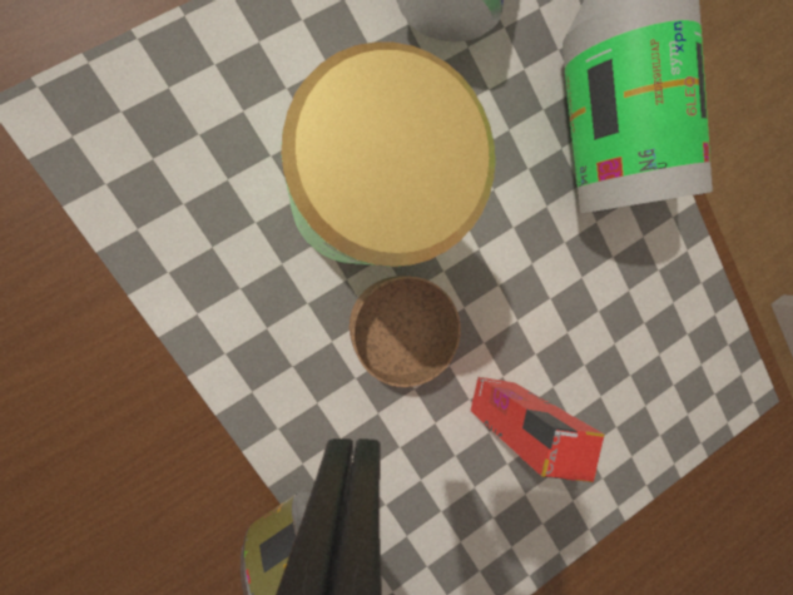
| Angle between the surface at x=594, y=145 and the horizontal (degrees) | 79 degrees |
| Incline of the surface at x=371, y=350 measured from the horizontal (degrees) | 0 degrees |
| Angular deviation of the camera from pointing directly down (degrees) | 13 degrees |
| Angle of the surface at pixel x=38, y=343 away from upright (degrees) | 90 degrees |
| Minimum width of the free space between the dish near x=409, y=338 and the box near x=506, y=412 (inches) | 1 inch |
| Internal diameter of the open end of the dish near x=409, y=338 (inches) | 2 inches |
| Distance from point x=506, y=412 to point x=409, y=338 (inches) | 3 inches |
